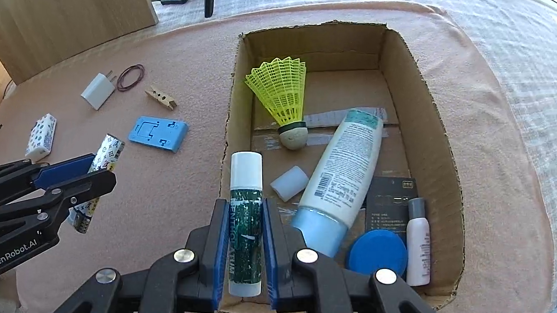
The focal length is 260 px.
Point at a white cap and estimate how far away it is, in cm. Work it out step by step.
Pixel: (247, 164)
Edge pixels: (246, 151), (246, 188)
Span in the image = 188 − 151 = 37 px
Physical span ≈ 1.8 cm
Depth = focal length × physical span / span in the image = 260 × 1.8 / 37 = 12.6 cm
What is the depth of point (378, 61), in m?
0.265
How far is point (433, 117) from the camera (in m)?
0.170
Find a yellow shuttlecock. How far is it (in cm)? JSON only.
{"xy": [277, 83], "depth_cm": 22.8}
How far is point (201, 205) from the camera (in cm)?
24.3
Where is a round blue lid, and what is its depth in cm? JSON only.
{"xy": [379, 248], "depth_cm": 16.3}
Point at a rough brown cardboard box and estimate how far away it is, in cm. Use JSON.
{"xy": [358, 65], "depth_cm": 27.1}
